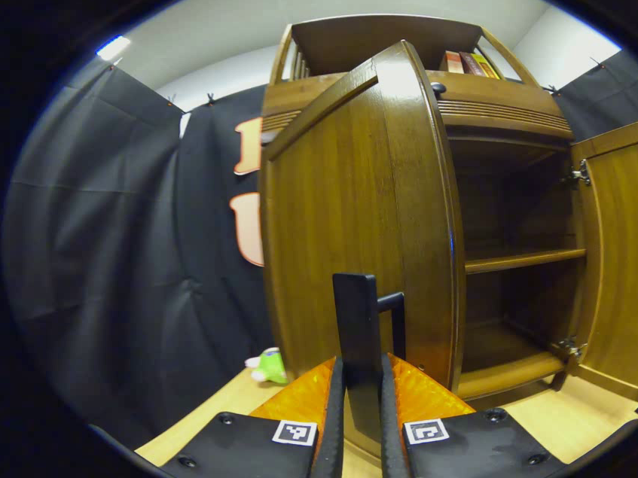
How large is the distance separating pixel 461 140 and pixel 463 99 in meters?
0.088

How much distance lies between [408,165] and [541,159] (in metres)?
0.448

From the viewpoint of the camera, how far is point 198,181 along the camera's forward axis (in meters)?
0.933

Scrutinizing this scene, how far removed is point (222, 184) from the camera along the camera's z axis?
0.910 meters

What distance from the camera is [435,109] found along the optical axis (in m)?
0.117

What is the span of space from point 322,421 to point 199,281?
3.167 ft

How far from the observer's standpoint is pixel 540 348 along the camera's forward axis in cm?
30.8

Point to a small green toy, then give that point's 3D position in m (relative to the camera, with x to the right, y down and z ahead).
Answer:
[269, 366], at (-0.139, 0.360, 0.521)

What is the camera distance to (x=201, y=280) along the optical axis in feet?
2.921

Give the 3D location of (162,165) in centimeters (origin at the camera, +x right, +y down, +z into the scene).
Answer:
(-69.9, -36.1, 84.8)

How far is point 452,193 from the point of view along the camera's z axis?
0.112 metres

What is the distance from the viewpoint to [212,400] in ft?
1.418

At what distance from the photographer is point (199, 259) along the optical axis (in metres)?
0.897

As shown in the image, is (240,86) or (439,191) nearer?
(439,191)

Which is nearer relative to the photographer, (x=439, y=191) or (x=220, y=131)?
(x=439, y=191)

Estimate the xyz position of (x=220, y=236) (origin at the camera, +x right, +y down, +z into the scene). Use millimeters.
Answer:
(-405, -13, 927)
